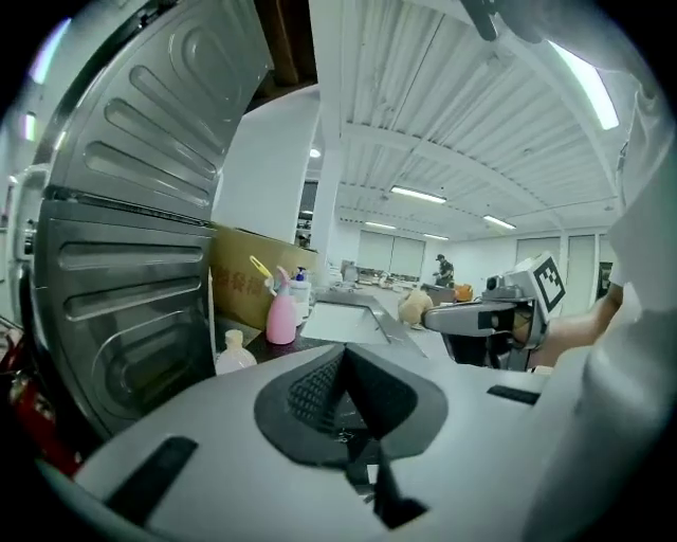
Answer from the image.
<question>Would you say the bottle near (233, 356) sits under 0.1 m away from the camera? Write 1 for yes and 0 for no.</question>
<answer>0</answer>
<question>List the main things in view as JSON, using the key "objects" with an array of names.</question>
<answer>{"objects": ["gripper", "grey ribbed panels", "cardboard box", "pink spray bottle", "pump bottle", "countertop", "ceiling lights", "person in the background", "hand-held device with a white marker block"]}</answer>
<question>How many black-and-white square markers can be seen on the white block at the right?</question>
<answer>One marker</answer>
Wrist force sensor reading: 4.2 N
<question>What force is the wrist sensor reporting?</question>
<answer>The wrist sensor is reporting a force of 4.2 N.</answer>
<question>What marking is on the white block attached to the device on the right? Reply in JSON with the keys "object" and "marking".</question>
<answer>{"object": "white block", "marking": "black-and-white square pattern"}</answer>
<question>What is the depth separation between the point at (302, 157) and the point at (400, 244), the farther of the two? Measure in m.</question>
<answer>3.44 m.</answer>
